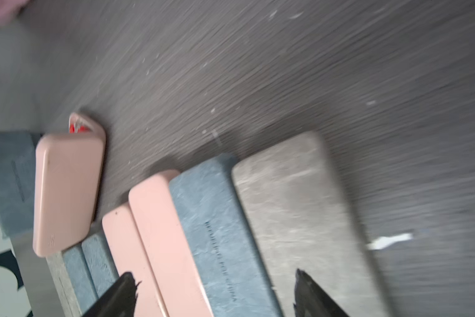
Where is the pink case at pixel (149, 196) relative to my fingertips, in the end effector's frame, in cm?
7.8cm left; 4.3cm down; 12.2cm forward.
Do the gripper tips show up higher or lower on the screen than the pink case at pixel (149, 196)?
Lower.
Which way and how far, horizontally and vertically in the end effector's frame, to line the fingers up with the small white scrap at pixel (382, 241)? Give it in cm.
11.3cm right; 2.5cm down.
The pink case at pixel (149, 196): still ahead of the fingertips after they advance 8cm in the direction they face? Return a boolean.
True
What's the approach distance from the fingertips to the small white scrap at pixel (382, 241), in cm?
Around 4.7cm.
